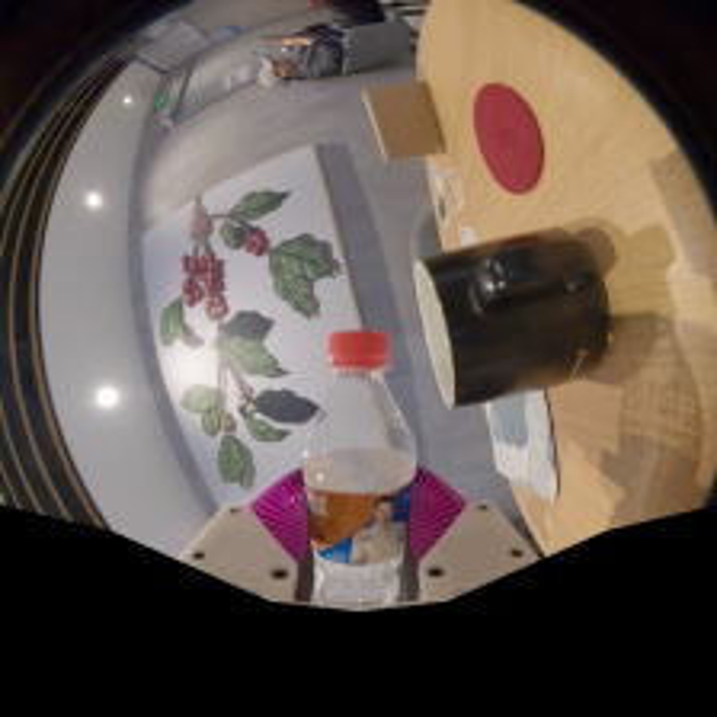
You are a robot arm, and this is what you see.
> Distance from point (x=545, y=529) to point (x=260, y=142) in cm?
Roughly 181.7 cm in a straight line.
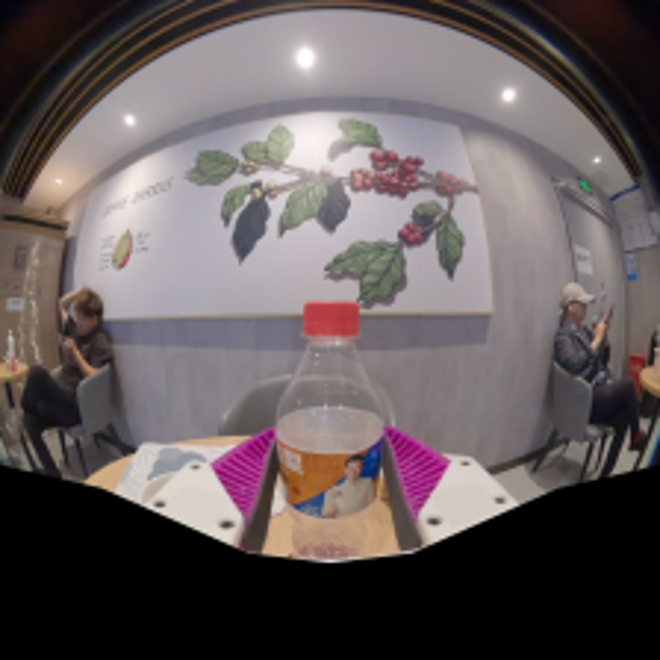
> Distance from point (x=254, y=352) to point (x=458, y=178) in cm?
Roughly 143.1 cm in a straight line.
